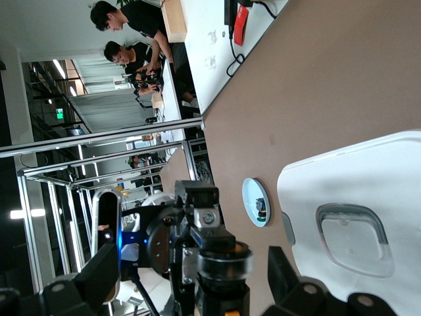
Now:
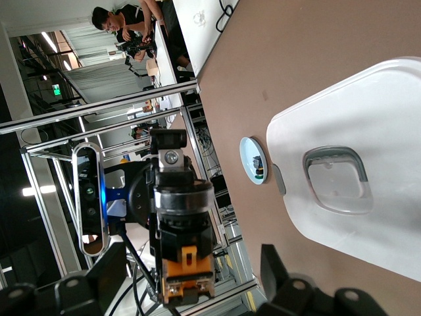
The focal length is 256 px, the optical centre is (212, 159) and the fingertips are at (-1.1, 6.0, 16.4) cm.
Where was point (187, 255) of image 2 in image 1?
out of view
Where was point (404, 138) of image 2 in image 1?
out of view
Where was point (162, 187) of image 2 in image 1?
[205, 251]
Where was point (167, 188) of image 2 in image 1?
[209, 253]
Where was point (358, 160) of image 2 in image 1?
[378, 221]
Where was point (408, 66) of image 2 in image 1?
out of view
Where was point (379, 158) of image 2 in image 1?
[401, 223]
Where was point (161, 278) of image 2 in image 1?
out of view
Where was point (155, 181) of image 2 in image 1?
[195, 242]
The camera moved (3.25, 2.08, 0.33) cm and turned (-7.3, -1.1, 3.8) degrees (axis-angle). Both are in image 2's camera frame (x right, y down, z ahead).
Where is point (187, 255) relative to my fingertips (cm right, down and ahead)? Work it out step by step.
Same point in image 1: out of view, so can't triangulate
Estimated depth ≈ 16.4 cm
Right of the camera = (x − centre x) × depth ÷ focal length = (187 − 212) × 16.4 ÷ 256 = -1.6 cm
Down from the camera = (y − centre y) × depth ÷ focal length = (255 − 159) × 16.4 ÷ 256 = 6.1 cm
From the fingertips = (right, down, depth) − fingertips = (-1.6, 6.1, 16.4) − (-1.1, 6.0, 16.4) = (-0.5, 0.1, 0.0) cm
Would the fingertips close on that exact spot? yes
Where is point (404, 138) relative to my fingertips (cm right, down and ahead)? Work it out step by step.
Same point in image 1: out of view, so can't triangulate
Estimated depth ≈ 23.7 cm
Right of the camera ≈ 18.1 cm
Down from the camera ≈ -1.9 cm
From the fingertips = (right, down, depth) − fingertips = (18.1, -1.9, 23.7) − (-1.1, 6.0, 16.4) = (19.2, -7.9, 7.3) cm
Would the fingertips close on that exact spot? no
